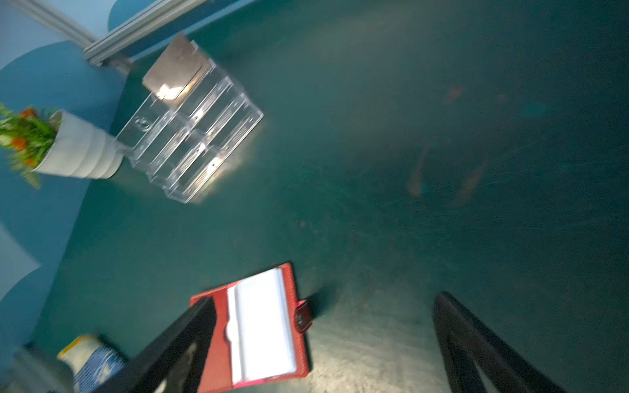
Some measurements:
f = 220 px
### What forward distance along the approach axis separates the fingertips from the wallet near column 259, row 326 in metres? Round it.
0.10 m

### How much should the claw move across and up or down to aim at the wallet near column 259, row 326 in metres? Round it.
left 0.07 m, down 0.16 m

